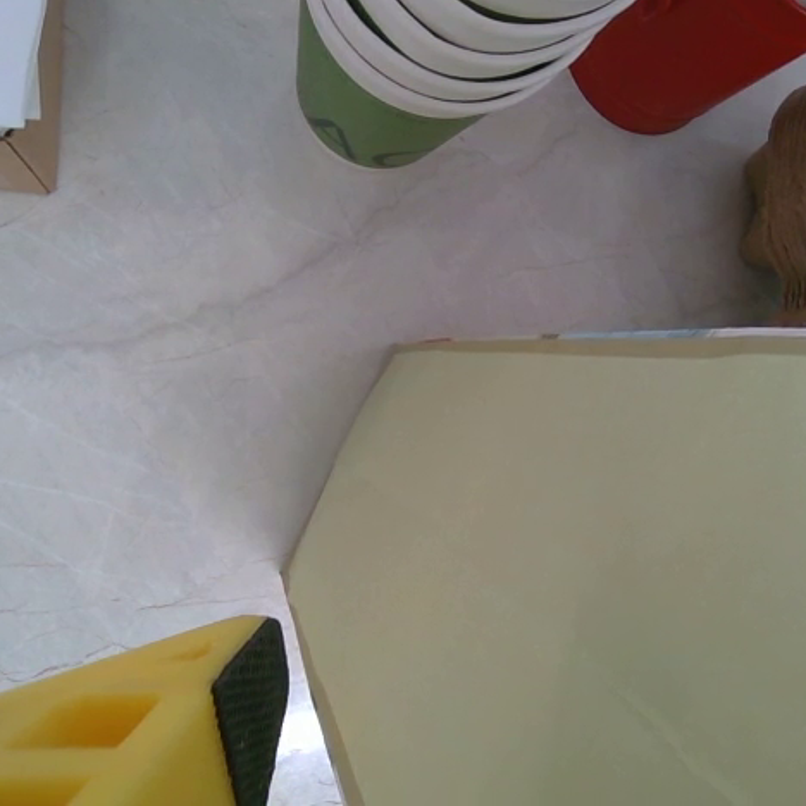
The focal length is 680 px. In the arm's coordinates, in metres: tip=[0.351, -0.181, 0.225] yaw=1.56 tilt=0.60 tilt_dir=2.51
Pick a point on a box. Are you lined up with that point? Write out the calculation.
Box: pixel (18, 161)
Spot straight below the gripper: (280, 490)
Error right in the image ≈ -0.088 m
Error up in the image ≈ 0.114 m
Image right, in the arm's axes = (cos(yaw), sin(yaw)) = (cos(1.56), sin(1.56)) = (0.011, 1.000)
Image up, in the arm's axes = (-sin(yaw), cos(yaw)) = (-1.000, 0.011)
Move = error right × image right + error up × image up = -0.088 × (0.011, 1.000) + 0.114 × (-1.000, 0.011) = (-0.115, -0.087) m
Target = tip + move = (0.351, -0.181) + (-0.115, -0.087) = (0.236, -0.268) m
Distance to move = √((-0.115)² + (-0.087)²) = 0.144 m
Lined up (within 0.02 m)? 0.144 ≥ 0.02, so no
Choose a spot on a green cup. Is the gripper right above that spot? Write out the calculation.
Green cup: pixel (371, 133)
Spot straight below the gripper: (280, 490)
Error right in the image ≈ 0.023 m
Error up in the image ≈ 0.130 m
Image right, in the arm's axes = (cos(yaw), sin(yaw)) = (cos(1.56), sin(1.56)) = (0.011, 1.000)
Image up, in the arm's axes = (-sin(yaw), cos(yaw)) = (-1.000, 0.011)
Move = error right × image right + error up × image up = 0.023 × (0.011, 1.000) + 0.130 × (-1.000, 0.011) = (-0.130, 0.024) m
Target = tip + move = (0.351, -0.181) + (-0.130, 0.024) = (0.221, -0.157) m
Distance to move = √((-0.130)² + 0.024²) = 0.132 m
Lined up (within 0.02 m)? 0.132 ≥ 0.02, so no
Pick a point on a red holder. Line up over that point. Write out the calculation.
Red holder: pixel (696, 40)
Spot straight below the gripper: (280, 490)
Error right in the image ≈ 0.147 m
Error up in the image ≈ 0.178 m
Image right, in the arm's axes = (cos(yaw), sin(yaw)) = (cos(1.56), sin(1.56)) = (0.011, 1.000)
Image up, in the arm's axes = (-sin(yaw), cos(yaw)) = (-1.000, 0.011)
Move = error right × image right + error up × image up = 0.147 × (0.011, 1.000) + 0.178 × (-1.000, 0.011) = (-0.176, 0.149) m
Target = tip + move = (0.351, -0.181) + (-0.176, 0.149) = (0.175, -0.032) m
Distance to move = √((-0.176)² + 0.149²) = 0.231 m
Lined up before the move (within 0.02 m)? 0.231 ≥ 0.02, so no
